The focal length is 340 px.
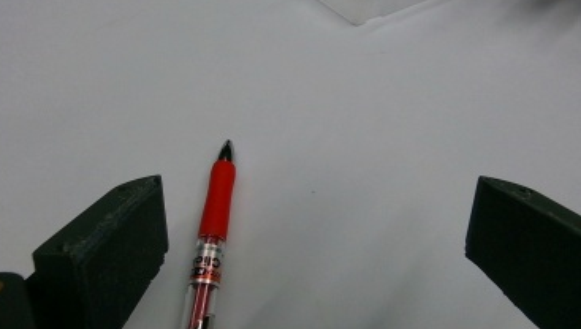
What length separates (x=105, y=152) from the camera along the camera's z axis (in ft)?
0.579

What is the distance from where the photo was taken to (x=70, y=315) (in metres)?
0.060

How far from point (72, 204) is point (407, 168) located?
165 mm

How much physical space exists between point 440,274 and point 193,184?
0.119 metres

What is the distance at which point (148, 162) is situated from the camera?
0.174 meters

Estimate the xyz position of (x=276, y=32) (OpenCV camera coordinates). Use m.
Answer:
(-0.010, -0.096, 0.250)

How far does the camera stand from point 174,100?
202mm

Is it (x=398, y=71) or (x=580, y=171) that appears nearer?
(x=580, y=171)

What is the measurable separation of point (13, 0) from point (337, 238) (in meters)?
0.304

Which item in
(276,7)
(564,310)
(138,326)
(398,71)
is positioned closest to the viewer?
(564,310)

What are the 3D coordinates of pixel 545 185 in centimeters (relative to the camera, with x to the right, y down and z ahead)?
(13.2, 1.1, 17.8)

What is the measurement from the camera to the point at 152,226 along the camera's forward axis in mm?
84

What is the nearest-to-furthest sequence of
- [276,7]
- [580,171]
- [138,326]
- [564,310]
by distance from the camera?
[564,310] < [138,326] < [580,171] < [276,7]

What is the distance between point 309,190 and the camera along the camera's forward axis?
0.168 metres

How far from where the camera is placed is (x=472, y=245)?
9.4cm

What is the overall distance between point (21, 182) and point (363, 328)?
0.170 m

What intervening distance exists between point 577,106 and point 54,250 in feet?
0.908

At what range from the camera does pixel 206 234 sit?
0.140 meters

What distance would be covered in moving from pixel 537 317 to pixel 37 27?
1.036ft

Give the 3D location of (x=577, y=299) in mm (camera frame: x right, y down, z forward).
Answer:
(55, 26, 65)

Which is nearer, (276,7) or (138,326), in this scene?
(138,326)

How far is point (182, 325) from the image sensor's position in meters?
0.123

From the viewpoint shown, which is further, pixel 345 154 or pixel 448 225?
pixel 345 154
